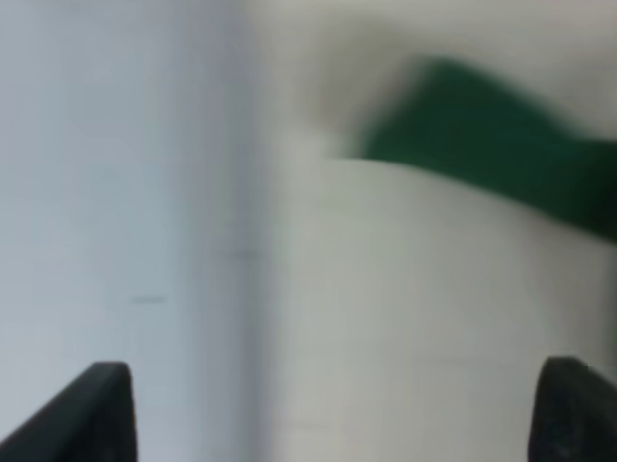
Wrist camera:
For this image, determine the depth of the spot at pixel (x=232, y=11).
Answer: About 21.4 cm from the camera.
In the actual world, the spot at pixel (x=285, y=248) is how far from the spot at pixel (x=596, y=153)?
Answer: Close to 9.3 cm.
What's the camera depth reading for the spot at pixel (x=358, y=143)?
Answer: The camera is 21.8 cm from the spot at pixel (x=358, y=143).
dist the spot at pixel (x=139, y=309) to the spot at pixel (x=232, y=11)?
Answer: approx 9.5 cm
